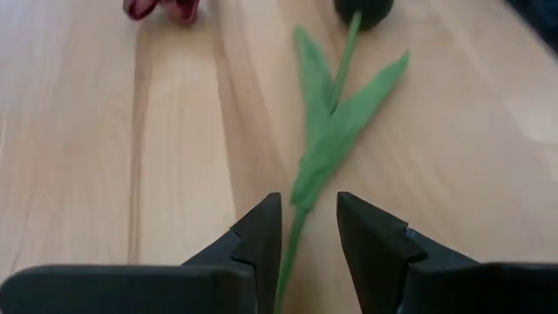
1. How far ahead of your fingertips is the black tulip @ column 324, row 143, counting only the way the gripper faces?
around 3.0 cm
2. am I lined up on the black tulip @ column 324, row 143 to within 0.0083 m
no
